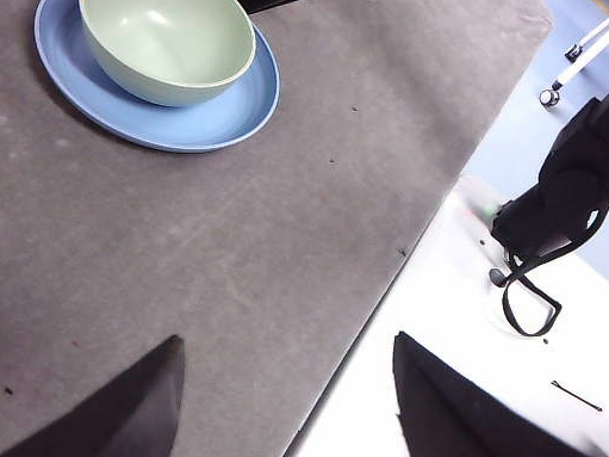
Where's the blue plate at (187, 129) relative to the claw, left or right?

Left.

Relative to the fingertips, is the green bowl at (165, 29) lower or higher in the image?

Higher.

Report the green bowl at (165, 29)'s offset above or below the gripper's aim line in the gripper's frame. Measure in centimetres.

Up by 6.0 centimetres.

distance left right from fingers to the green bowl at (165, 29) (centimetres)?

Left by 11.4 centimetres.

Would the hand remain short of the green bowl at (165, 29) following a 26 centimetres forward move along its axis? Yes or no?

Yes.

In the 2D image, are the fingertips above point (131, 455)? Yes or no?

Yes.

